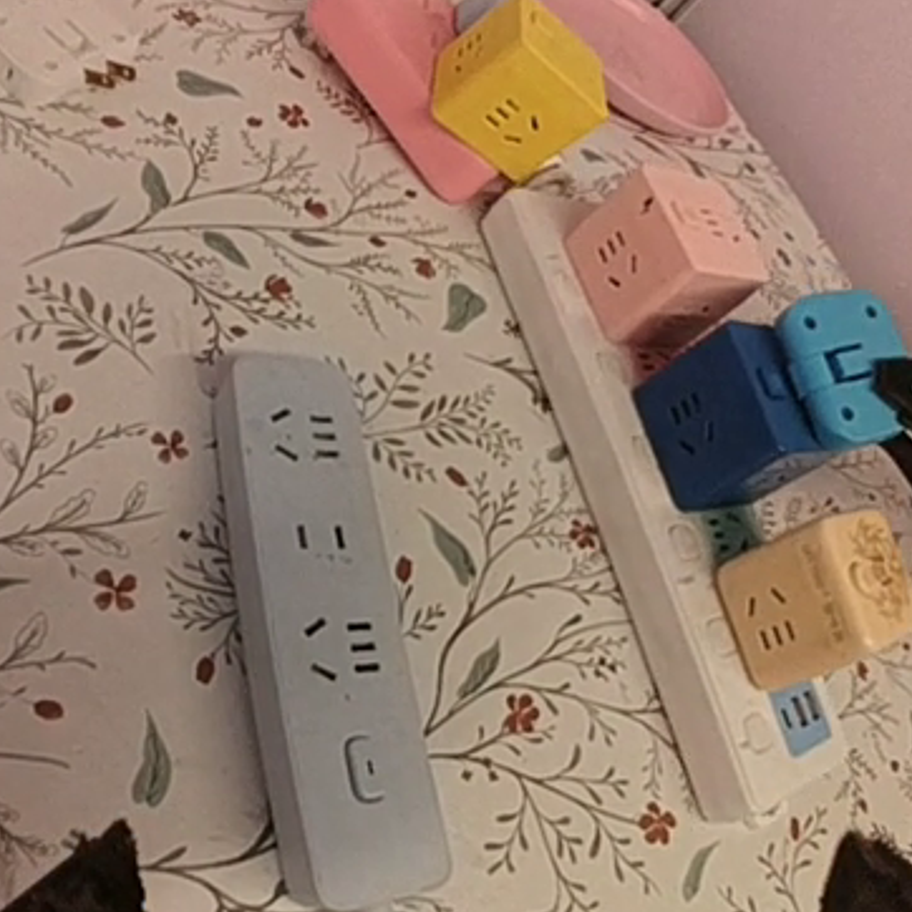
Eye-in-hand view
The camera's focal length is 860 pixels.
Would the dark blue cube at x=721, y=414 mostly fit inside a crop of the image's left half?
No
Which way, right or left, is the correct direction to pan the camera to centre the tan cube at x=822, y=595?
Right
